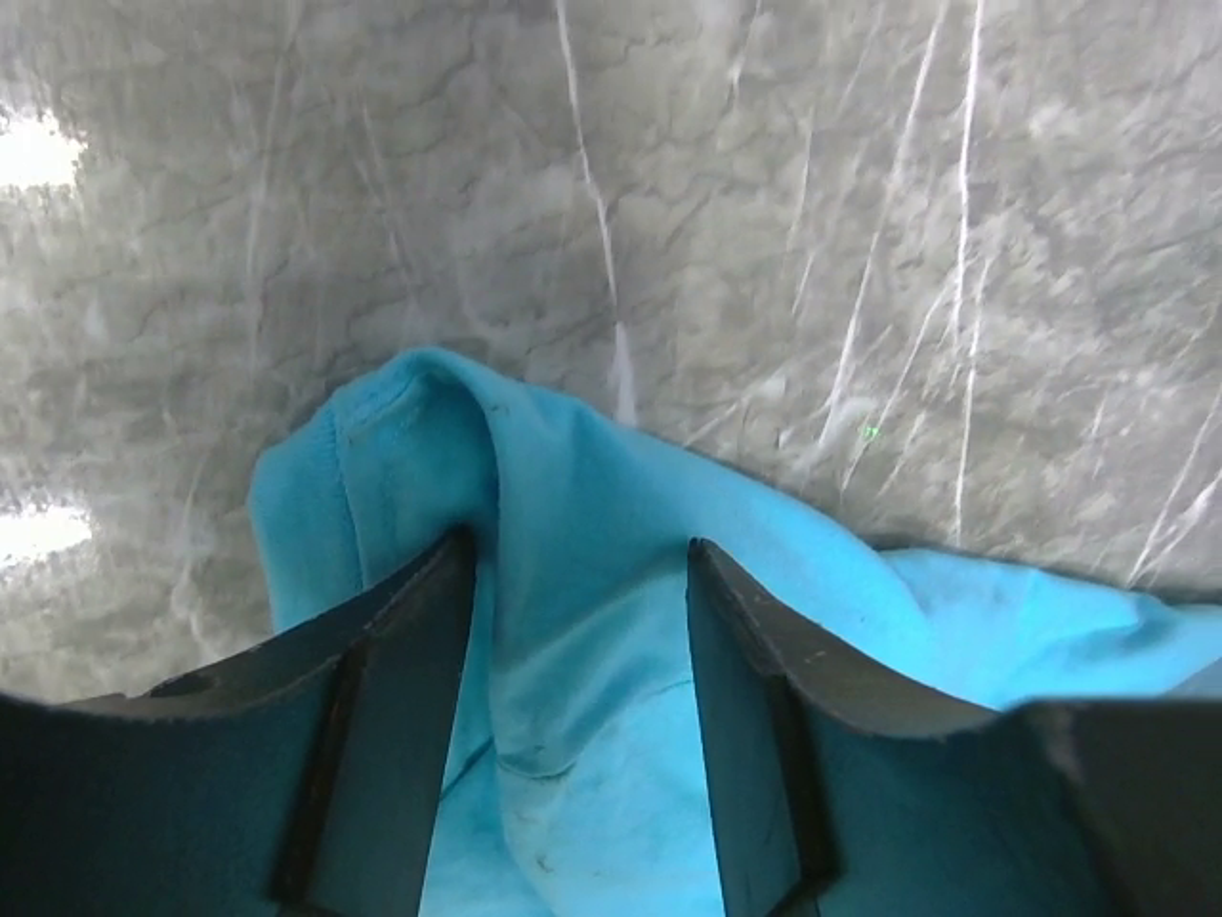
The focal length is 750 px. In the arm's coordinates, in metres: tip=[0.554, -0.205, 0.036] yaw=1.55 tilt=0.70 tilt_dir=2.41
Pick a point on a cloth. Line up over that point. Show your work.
Cloth: pixel (575, 807)
Where the gripper would land: (573, 547)
Gap right in the image ≈ -0.003 m
Gap up in the image ≈ -0.065 m
Image right, in the arm's axes = (cos(yaw), sin(yaw)) = (cos(1.55), sin(1.55)) = (0.021, 1.000)
Image up, in the arm's axes = (-sin(yaw), cos(yaw)) = (-1.000, 0.021)
Move = gap right · image right + gap up · image up = -0.003 · (0.021, 1.000) + (-0.065) · (-1.000, 0.021) = (0.065, -0.004) m
New position = tip + move = (0.554, -0.205) + (0.065, -0.004) = (0.619, -0.209) m
Length of the move = √(0.065² + (-0.004)²) = 0.065 m
Lined up to begin with (within 0.02 m)? 0.065 ≥ 0.02, so no
